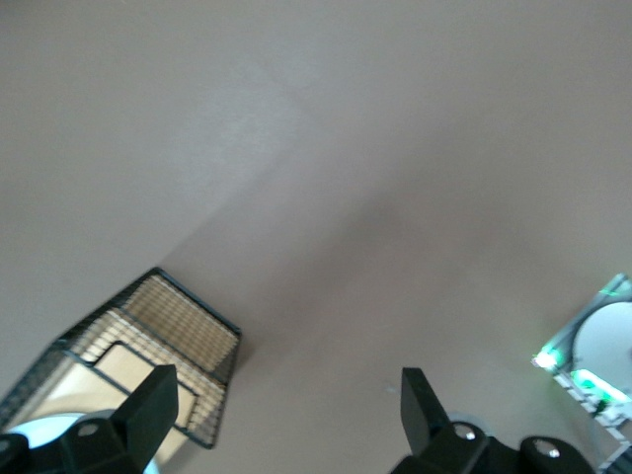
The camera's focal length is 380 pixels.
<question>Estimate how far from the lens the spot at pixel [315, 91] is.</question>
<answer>51.8 cm</answer>
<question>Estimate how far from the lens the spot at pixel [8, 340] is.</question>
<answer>53.9 cm</answer>
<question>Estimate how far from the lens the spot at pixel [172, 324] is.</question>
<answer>49.4 cm</answer>
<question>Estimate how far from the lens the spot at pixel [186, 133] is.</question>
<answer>51.2 cm</answer>
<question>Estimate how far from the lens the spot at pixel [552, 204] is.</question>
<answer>58.3 cm</answer>
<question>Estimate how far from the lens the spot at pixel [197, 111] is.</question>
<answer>50.8 cm</answer>
